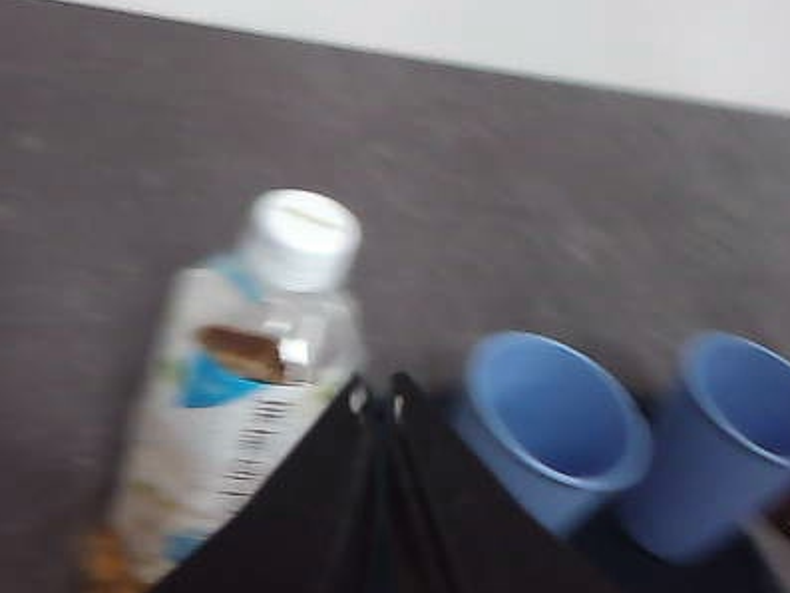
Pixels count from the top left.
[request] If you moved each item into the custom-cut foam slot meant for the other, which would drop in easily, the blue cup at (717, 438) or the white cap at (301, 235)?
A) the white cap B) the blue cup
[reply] A
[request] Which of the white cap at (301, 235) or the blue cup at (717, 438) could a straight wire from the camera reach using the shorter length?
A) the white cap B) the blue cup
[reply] A
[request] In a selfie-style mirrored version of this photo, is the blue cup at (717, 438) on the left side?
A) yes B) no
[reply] A
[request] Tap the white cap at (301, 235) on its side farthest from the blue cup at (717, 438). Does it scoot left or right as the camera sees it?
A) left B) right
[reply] B
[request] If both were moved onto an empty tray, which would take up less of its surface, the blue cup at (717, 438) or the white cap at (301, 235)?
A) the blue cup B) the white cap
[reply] B
